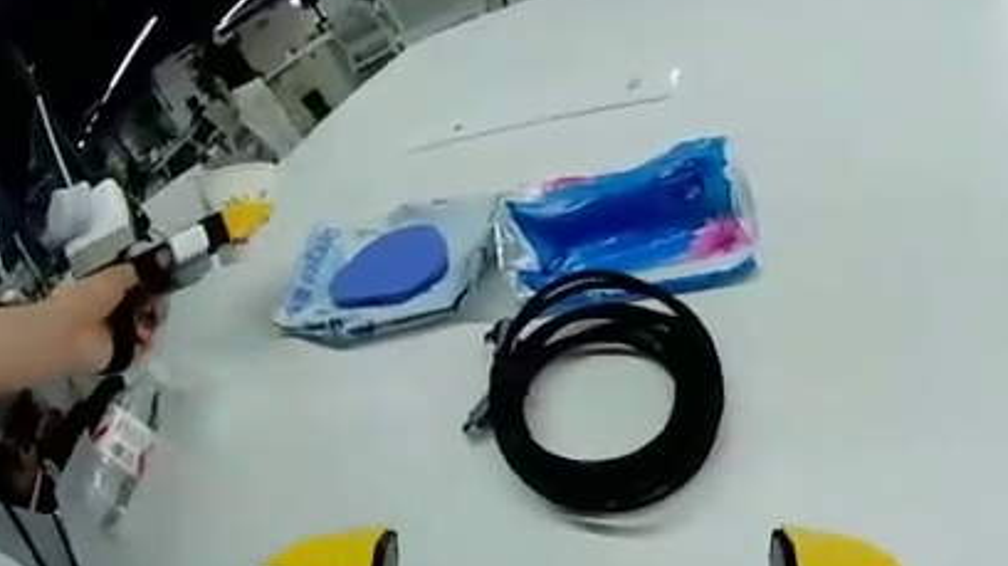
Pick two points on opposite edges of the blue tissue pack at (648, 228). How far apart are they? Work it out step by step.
Physical span ≈ 13.7 cm
Endpoints: (506, 269), (748, 201)
Span in the image = √((748 - 506)² + (269 - 201)²) = 251 px
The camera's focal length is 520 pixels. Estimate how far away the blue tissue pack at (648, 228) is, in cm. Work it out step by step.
Depth = focal length × physical span / span in the image = 520 × 13.7 / 251 = 28.4 cm
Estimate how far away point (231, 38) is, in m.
3.927
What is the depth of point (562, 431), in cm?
22.2
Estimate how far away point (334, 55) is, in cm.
357.9
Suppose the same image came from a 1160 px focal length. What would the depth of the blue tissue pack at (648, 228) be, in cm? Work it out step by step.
Depth = focal length × physical span / span in the image = 1160 × 13.7 / 251 = 63.3 cm
